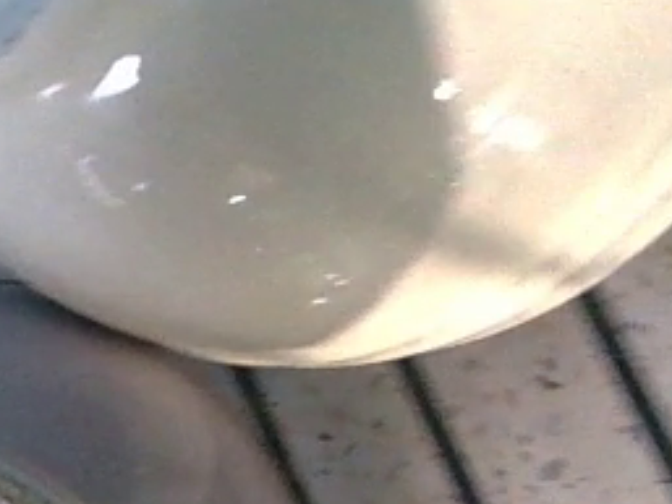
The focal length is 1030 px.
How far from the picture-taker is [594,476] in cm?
15.0

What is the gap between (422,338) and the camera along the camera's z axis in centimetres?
9.6

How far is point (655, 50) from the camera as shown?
0.274 ft

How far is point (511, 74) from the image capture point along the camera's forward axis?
0.262 ft

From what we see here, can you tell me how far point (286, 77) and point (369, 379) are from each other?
0.319 ft

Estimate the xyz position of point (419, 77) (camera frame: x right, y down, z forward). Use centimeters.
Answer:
(0.6, -1.3, 7.8)

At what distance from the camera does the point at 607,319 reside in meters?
0.147

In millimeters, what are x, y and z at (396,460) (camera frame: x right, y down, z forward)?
(9, 34, 167)

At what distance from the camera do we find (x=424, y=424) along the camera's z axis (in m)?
0.163

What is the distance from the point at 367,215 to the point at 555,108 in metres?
0.016

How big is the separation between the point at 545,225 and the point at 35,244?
0.145 feet

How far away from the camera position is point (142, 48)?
0.076 m

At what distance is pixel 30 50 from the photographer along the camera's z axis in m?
0.079

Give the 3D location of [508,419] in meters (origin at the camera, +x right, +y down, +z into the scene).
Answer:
(0.025, 0.025, 0.156)

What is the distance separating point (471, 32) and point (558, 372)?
0.084 metres

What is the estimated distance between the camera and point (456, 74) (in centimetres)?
7.9
